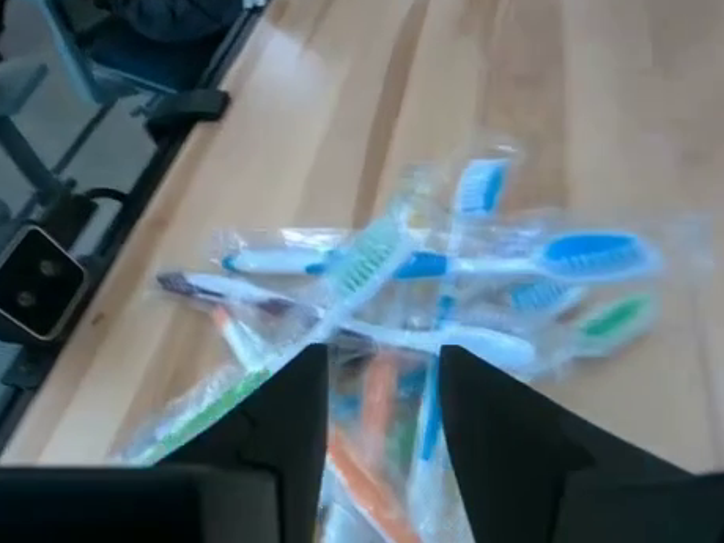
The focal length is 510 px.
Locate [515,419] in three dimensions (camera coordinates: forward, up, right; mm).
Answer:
(72, -21, 21)

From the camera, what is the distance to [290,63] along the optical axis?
0.36 m

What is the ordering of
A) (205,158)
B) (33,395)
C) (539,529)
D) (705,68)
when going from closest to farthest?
1. (539,529)
2. (33,395)
3. (705,68)
4. (205,158)

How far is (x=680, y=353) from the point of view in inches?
7.17

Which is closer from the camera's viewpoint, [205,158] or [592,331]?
[592,331]

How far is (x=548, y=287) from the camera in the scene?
194mm

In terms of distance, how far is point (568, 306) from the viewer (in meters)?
0.20

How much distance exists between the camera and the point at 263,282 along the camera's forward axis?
0.24m

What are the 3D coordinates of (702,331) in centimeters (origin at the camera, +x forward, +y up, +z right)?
(18.6, -2.1, 12.0)

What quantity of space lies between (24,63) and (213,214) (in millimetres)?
559

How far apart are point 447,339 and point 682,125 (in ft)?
0.55

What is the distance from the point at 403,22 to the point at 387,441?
0.972 ft

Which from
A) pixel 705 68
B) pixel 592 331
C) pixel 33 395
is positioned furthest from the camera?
pixel 705 68

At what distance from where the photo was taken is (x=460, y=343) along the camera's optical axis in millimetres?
171

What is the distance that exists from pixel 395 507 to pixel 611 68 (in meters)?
0.25

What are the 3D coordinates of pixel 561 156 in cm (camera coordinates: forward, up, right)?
(25.1, 5.5, 9.5)

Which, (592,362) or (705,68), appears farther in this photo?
(705,68)

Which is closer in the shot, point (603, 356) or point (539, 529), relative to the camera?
point (539, 529)

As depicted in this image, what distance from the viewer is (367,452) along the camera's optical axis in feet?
0.60

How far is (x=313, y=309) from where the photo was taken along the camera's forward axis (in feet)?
0.71

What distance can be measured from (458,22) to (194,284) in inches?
9.69

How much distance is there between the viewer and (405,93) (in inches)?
12.26

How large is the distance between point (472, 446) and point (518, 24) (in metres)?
0.32
